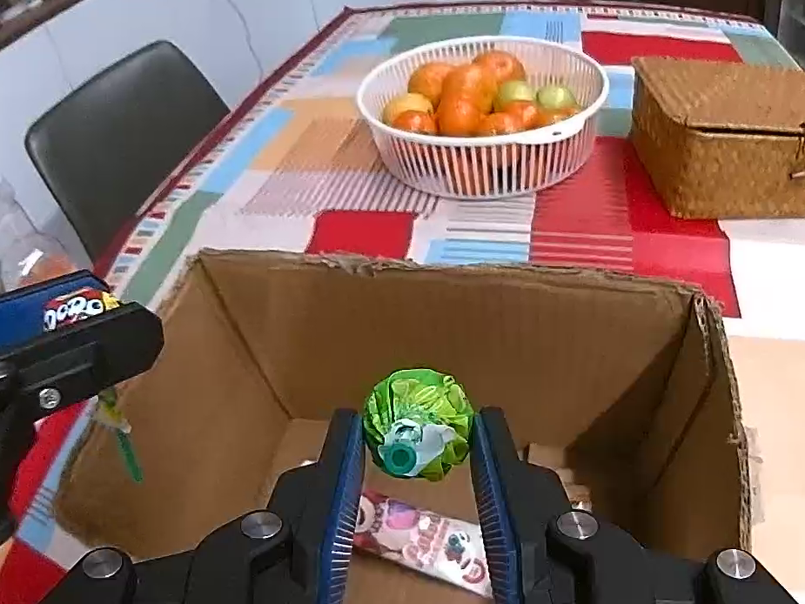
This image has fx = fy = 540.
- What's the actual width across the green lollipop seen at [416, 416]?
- 0.9 in.
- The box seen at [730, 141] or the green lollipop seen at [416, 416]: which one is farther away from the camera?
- The box.
